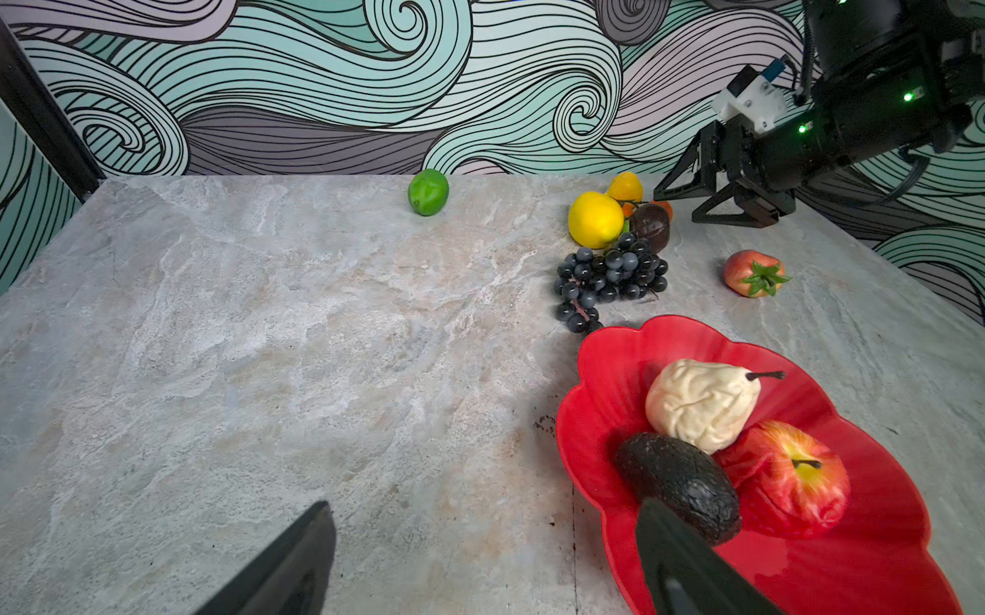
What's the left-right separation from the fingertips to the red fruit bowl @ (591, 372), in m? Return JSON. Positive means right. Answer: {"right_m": 0.089}
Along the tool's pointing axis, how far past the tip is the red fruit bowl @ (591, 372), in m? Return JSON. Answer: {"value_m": 0.177}
